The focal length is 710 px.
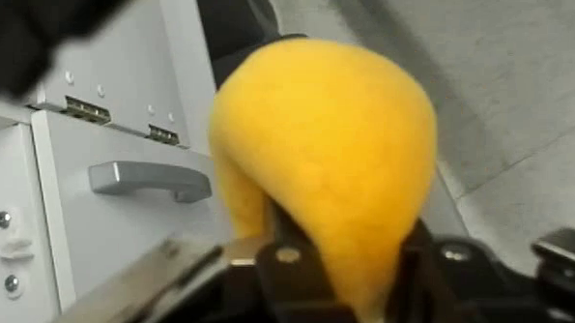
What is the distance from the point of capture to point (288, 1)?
1213 millimetres

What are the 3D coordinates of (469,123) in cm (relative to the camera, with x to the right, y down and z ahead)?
(27.1, -5.8, 110.3)

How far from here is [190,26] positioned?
0.555m

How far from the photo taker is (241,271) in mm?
124

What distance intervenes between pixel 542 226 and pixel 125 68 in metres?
0.799

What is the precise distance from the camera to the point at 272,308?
0.378ft

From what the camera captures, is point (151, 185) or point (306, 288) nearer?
point (306, 288)

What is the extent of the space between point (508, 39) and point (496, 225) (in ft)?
0.914

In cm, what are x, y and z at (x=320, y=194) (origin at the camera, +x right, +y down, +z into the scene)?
(0.6, 0.7, 14.1)

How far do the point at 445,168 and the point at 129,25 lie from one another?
748mm

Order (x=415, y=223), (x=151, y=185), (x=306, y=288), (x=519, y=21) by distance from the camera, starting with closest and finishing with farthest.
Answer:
(x=306, y=288), (x=415, y=223), (x=151, y=185), (x=519, y=21)

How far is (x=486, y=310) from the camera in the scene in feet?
0.357

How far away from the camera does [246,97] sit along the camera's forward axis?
15.4 centimetres

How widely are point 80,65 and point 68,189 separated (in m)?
0.075

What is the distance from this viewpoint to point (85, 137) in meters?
0.363

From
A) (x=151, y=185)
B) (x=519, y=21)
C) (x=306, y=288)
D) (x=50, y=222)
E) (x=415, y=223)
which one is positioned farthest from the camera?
(x=519, y=21)

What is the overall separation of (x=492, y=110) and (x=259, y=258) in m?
1.018

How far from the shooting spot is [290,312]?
0.107 metres

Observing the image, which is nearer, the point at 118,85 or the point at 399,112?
the point at 399,112

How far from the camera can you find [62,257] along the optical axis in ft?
1.076

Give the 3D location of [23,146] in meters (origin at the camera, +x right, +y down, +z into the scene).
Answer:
(-0.129, -0.007, 0.335)

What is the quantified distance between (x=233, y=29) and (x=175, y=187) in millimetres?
331

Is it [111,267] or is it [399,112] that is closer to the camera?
[399,112]
